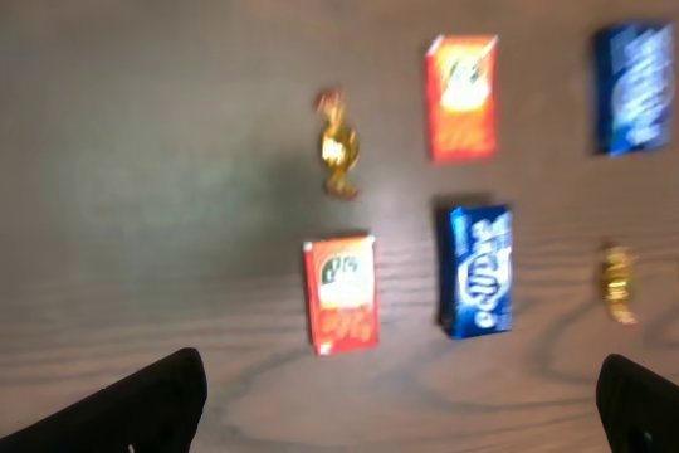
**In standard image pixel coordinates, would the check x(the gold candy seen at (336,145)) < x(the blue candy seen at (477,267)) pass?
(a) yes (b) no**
a

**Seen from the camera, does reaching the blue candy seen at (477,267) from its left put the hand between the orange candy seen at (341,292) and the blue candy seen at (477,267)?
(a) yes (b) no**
a

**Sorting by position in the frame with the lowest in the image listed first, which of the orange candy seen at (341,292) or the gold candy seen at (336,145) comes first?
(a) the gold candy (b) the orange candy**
b

